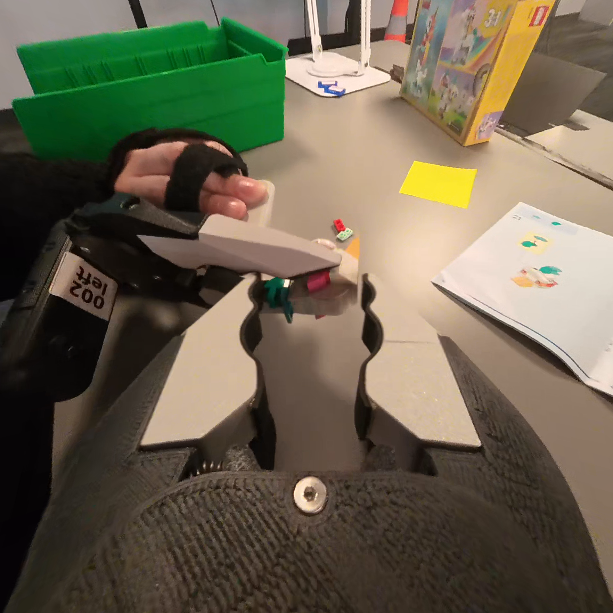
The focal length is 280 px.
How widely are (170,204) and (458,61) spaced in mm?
426

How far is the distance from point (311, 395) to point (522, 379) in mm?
150

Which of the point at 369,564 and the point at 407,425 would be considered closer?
the point at 369,564

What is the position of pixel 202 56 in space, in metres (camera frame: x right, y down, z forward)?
(-0.164, -0.398, 0.440)

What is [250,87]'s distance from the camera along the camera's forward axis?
0.332 m

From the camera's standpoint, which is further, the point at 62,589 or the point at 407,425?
the point at 407,425

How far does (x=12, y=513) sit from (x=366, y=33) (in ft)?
2.404

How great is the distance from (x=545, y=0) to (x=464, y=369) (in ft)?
1.420

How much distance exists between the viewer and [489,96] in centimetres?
33.5

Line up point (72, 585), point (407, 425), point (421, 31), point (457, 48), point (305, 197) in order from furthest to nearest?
point (421, 31) → point (457, 48) → point (305, 197) → point (407, 425) → point (72, 585)

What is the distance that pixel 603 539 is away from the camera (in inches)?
5.76

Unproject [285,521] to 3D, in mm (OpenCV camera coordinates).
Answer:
(-3, 36, 48)

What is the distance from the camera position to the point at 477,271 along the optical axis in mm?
251

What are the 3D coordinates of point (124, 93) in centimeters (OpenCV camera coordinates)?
(-18.0, -21.1, 27.8)

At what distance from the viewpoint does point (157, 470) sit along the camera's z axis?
59 mm

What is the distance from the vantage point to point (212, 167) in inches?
5.82

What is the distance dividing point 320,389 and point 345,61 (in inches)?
27.92

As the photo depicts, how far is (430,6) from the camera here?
376mm

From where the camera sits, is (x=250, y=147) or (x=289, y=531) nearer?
(x=289, y=531)

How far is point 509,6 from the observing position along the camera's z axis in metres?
0.279

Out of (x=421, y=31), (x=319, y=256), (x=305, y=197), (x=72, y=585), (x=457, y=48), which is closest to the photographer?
(x=72, y=585)

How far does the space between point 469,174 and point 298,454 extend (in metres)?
0.371

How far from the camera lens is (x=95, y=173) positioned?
0.219 meters
